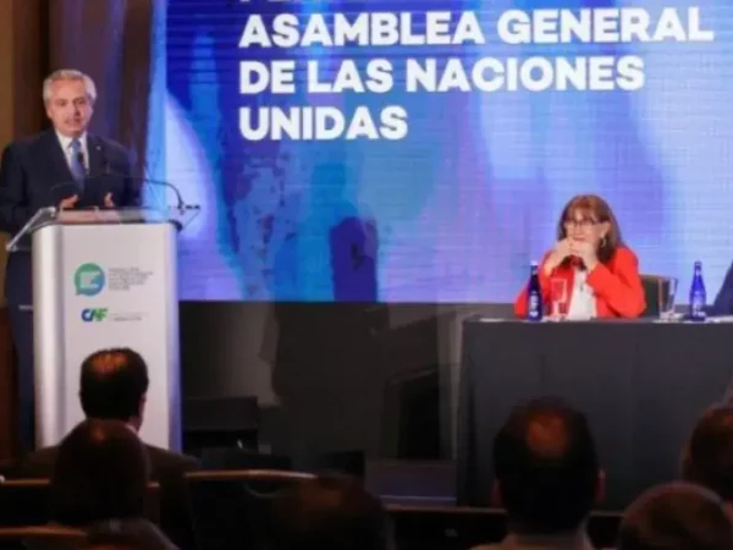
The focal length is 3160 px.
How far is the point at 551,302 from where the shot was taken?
457 inches

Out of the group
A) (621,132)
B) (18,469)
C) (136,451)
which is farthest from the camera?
(621,132)

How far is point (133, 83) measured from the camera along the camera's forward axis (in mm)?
15060

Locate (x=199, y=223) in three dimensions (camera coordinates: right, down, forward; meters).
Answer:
(-0.79, -0.24, 14.91)

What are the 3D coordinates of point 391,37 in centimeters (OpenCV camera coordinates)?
(11, -109, 1446)

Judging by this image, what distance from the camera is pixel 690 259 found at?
14.3 metres

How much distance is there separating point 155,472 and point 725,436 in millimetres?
1961

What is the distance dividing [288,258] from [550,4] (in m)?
1.75

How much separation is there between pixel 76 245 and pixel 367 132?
3.60 meters

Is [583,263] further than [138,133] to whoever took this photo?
No

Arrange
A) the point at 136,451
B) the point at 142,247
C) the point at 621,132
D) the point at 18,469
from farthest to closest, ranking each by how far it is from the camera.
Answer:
the point at 621,132
the point at 142,247
the point at 18,469
the point at 136,451

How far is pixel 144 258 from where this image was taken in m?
11.4

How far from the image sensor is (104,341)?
1132cm

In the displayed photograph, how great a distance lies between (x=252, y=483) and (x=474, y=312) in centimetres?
715

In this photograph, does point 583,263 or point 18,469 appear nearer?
point 18,469

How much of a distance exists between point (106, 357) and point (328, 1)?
705 centimetres

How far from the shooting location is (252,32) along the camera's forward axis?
48.4 ft

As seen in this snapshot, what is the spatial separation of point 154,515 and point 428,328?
7992 millimetres

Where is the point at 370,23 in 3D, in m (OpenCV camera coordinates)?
(0.02, -1.15, 14.51)

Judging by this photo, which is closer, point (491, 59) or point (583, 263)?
point (583, 263)

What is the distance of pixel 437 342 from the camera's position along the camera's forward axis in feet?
48.3

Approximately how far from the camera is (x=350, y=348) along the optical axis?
14885 millimetres

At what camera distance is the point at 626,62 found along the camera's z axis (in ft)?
46.5
